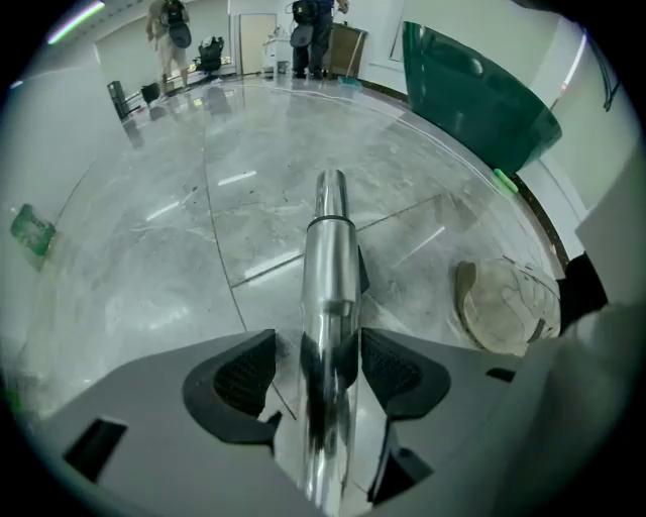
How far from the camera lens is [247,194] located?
0.160 m

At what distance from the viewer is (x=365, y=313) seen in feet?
0.395

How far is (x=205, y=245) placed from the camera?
125 millimetres

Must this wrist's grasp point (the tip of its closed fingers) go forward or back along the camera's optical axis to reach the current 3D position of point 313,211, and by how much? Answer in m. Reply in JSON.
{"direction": "forward", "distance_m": 0.050}

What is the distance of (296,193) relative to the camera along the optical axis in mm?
169

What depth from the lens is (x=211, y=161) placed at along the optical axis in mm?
185

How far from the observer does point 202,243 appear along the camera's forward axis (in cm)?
12.6

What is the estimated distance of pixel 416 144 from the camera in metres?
0.336

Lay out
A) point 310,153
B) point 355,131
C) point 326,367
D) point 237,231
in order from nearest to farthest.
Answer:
1. point 326,367
2. point 237,231
3. point 310,153
4. point 355,131

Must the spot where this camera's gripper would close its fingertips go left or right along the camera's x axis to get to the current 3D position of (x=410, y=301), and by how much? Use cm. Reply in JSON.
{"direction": "right", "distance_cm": 7.5}

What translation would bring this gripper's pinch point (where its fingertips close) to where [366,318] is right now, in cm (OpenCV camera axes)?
(2.9, -0.2, 0.9)

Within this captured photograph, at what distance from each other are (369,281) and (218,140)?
1.152 feet

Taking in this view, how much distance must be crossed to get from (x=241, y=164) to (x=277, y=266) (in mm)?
171

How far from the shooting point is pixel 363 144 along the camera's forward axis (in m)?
0.261

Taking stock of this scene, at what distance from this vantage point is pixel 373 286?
0.432 feet

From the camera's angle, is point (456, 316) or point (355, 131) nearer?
point (456, 316)

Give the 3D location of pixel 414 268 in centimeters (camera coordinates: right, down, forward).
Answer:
(9.7, 1.2, 14.6)

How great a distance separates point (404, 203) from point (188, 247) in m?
0.263

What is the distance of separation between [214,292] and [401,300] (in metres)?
0.163

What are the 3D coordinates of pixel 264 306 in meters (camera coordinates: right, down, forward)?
(-0.044, 0.039, 0.111)

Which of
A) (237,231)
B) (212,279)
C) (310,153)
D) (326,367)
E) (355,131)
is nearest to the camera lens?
(326,367)

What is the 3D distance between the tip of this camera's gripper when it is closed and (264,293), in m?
0.059

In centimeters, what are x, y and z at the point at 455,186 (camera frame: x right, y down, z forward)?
(30.2, -15.9, 26.2)

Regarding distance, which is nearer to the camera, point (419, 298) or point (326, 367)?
point (326, 367)

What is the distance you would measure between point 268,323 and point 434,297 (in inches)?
6.26

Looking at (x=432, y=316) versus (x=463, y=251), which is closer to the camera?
(x=432, y=316)
